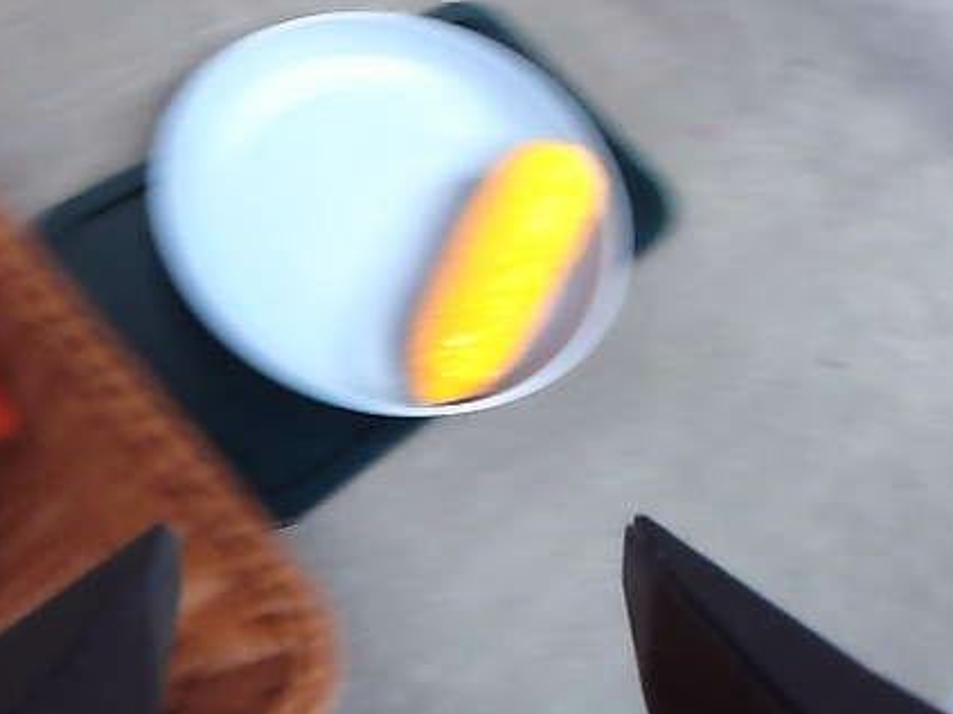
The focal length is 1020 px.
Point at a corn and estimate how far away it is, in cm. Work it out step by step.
Location: (505, 271)
Endpoints: (444, 242), (557, 307)
Apparent span = sqrt((557 - 444)**2 + (307 - 242)**2) = 130 px
Actual span ~ 5.8 cm
Distance = focal length * actual span / apparent span = 1020 * 5.8 / 130 = 45.5 cm
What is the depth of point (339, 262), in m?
0.450
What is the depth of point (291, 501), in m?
0.394
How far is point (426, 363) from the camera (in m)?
0.413
